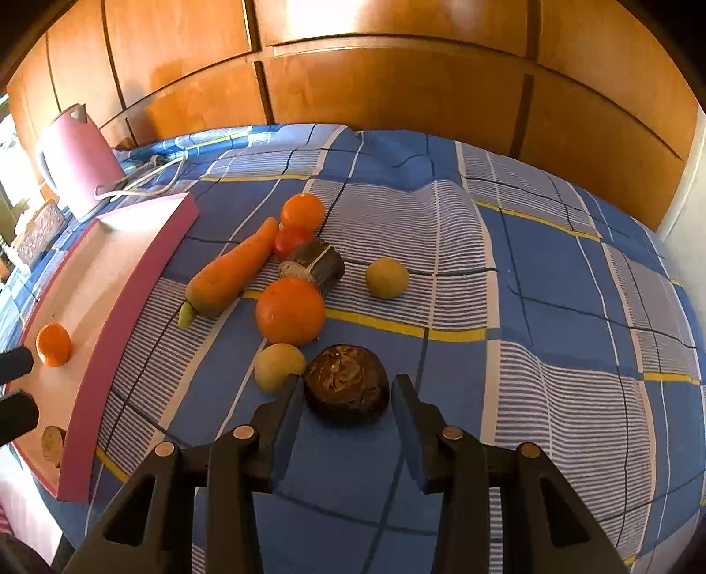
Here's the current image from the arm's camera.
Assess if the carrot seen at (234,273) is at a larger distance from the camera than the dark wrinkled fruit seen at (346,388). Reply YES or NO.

YES

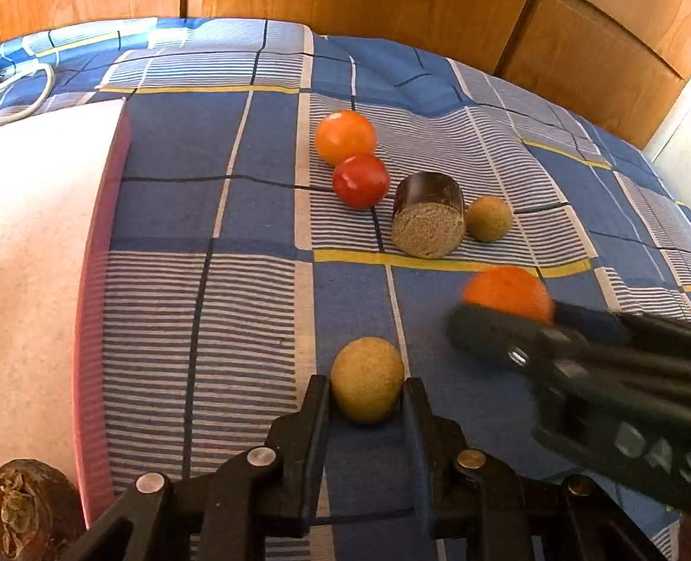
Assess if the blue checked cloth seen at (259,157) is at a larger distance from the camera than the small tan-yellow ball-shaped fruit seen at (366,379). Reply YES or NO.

YES

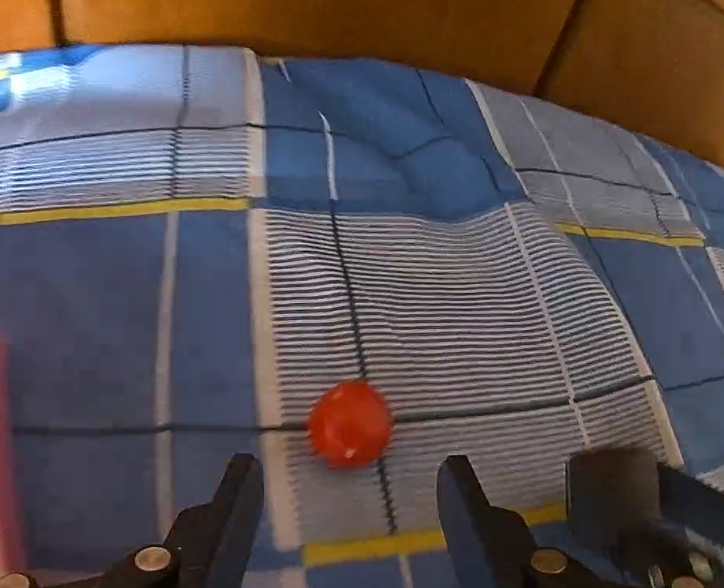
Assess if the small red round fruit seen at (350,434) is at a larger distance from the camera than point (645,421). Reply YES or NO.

NO

